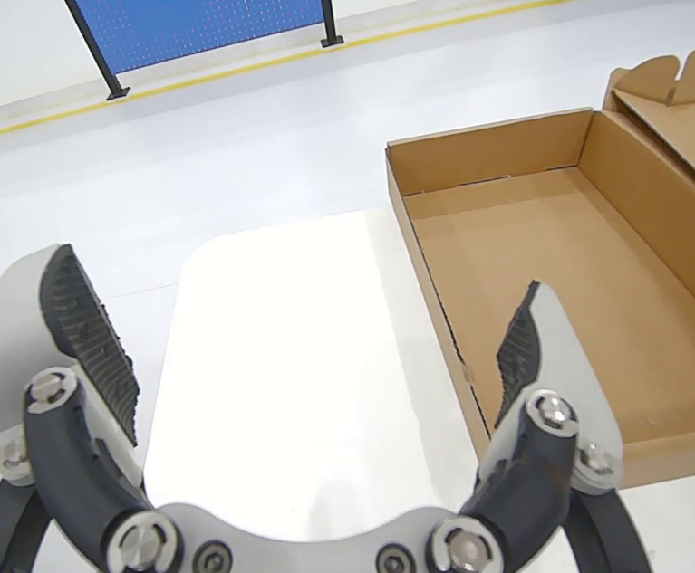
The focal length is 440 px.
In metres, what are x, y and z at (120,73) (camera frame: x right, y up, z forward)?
(-1.297, 1.226, 2.270)

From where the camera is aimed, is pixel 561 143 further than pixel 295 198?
No

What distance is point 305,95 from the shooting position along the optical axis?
2.054 m

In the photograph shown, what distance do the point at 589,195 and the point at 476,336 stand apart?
0.686 feet

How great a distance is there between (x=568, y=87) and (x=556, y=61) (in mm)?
246

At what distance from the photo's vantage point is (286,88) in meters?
2.126

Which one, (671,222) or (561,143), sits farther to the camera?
(561,143)

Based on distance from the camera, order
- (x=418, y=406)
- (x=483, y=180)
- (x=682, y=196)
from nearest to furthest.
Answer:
(x=418, y=406) → (x=682, y=196) → (x=483, y=180)

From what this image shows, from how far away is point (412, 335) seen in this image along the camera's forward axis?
35.3cm

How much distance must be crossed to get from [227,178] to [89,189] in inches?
26.05

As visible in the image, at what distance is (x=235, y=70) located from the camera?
2.340 meters

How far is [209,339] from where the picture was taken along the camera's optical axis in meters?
0.368

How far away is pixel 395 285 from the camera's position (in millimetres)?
386

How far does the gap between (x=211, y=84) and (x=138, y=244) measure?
4.002ft

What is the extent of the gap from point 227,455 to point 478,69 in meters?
2.156

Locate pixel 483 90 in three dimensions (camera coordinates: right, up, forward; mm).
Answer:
(590, 851, 1890)

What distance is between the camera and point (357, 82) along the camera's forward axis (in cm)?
206.9

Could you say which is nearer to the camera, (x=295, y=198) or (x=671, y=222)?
(x=671, y=222)

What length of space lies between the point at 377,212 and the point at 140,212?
1.468 metres

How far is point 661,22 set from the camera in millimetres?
2109

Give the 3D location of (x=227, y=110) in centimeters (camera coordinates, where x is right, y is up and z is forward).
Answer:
(-58.8, 87.1, 204.6)

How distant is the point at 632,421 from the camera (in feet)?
0.981

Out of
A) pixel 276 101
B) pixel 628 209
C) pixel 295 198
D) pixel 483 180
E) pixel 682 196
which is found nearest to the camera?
pixel 682 196
